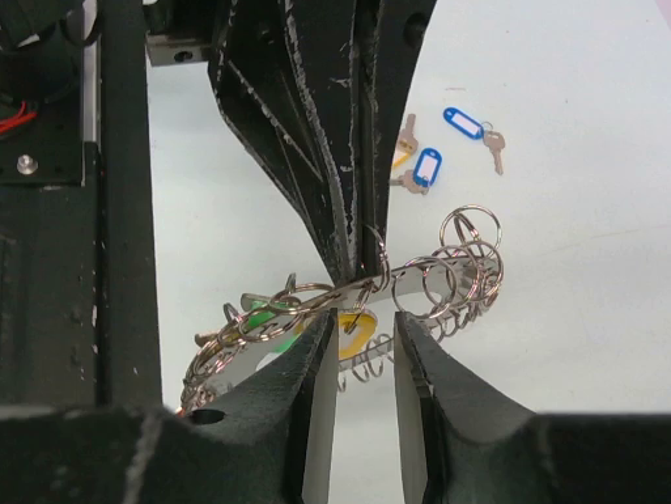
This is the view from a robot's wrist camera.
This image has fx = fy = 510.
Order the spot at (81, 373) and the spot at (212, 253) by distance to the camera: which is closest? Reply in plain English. Should be the spot at (81, 373).
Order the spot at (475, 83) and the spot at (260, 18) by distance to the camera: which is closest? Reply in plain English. Should be the spot at (260, 18).
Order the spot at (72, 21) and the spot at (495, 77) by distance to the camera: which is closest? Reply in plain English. Should be the spot at (72, 21).
